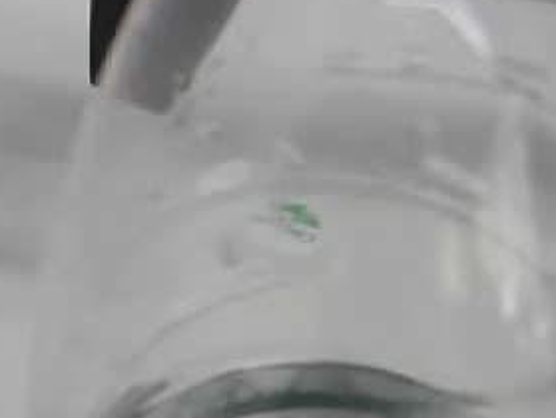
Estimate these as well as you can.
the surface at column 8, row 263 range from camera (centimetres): 30.6
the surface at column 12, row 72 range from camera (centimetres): 43.2
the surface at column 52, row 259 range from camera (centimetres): 31.0
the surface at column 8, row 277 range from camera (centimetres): 29.9
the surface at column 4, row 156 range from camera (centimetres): 36.6
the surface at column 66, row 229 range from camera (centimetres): 32.4
